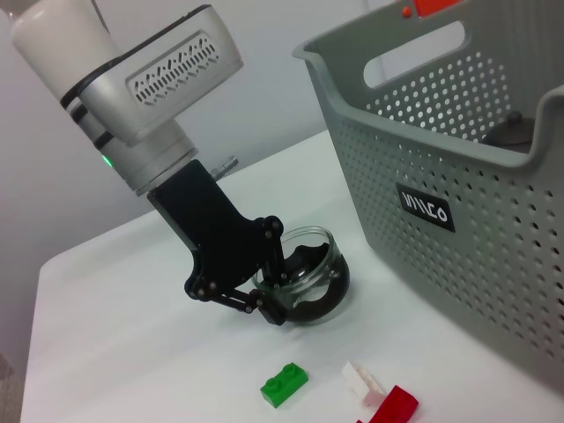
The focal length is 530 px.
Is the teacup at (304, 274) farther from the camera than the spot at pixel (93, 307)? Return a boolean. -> False
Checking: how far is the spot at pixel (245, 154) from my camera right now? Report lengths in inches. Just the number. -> 33.0
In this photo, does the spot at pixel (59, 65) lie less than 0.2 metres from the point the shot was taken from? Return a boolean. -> False
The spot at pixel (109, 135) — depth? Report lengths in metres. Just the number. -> 0.337
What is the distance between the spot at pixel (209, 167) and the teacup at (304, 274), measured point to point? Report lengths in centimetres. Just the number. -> 43.4
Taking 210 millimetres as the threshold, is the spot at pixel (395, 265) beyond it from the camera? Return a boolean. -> True
